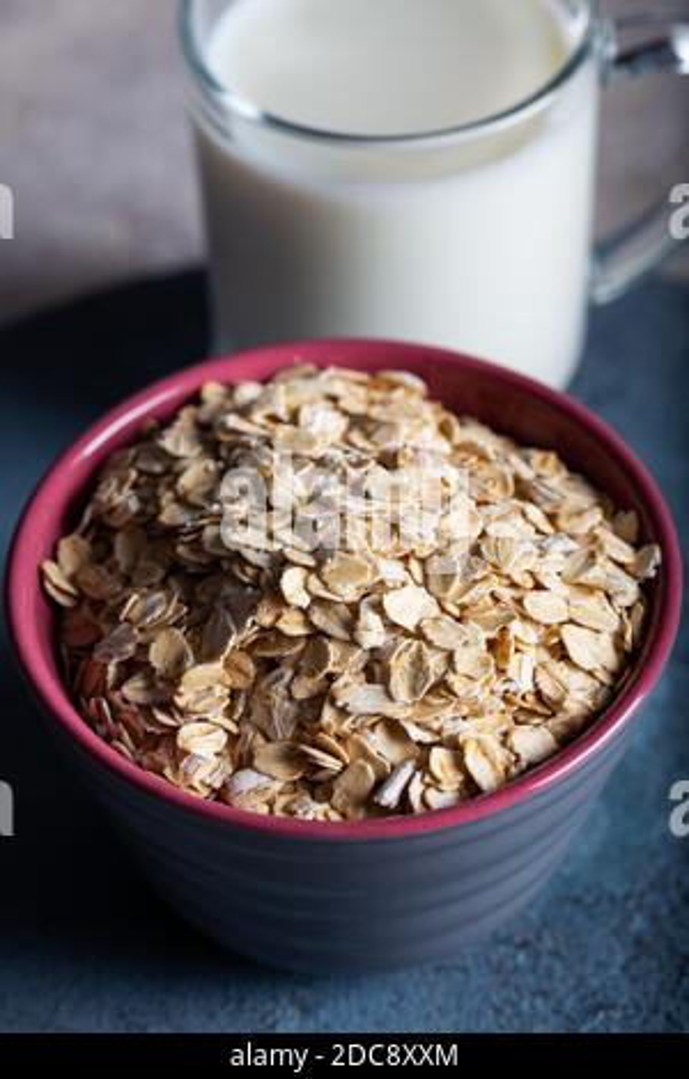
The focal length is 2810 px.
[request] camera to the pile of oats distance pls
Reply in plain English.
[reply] Roughly 0.501 meters.
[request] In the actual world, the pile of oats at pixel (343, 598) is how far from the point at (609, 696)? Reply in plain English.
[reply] Approximately 0.052 meters.
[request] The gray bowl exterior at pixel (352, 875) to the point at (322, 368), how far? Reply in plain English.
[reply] About 0.120 meters.
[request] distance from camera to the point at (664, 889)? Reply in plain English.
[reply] 0.562 meters or so.
